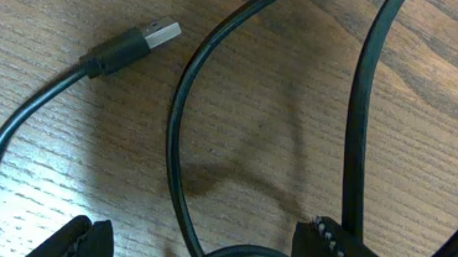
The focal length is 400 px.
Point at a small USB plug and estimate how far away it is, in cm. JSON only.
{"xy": [134, 43], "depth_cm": 14.1}
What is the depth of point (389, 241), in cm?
16.7
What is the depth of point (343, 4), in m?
0.159
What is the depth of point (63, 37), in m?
0.141
